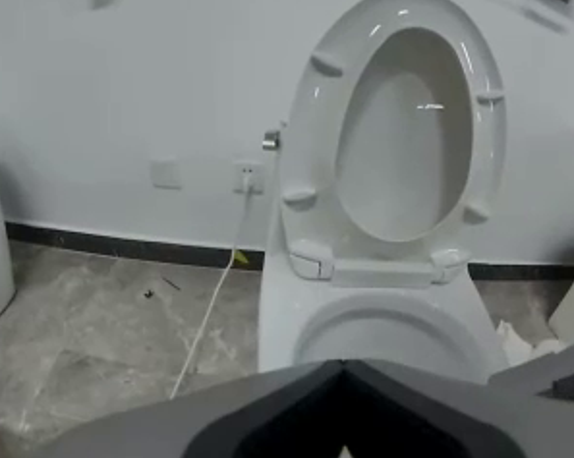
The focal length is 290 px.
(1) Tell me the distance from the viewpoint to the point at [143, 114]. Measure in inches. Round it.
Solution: 29 in.
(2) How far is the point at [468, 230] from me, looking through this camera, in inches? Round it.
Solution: 17 in.
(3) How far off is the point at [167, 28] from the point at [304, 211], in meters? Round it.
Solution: 0.57 m.
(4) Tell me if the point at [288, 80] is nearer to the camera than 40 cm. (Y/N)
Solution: N.
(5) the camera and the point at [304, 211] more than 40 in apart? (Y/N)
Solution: N.
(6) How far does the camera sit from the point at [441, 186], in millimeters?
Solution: 423 mm.
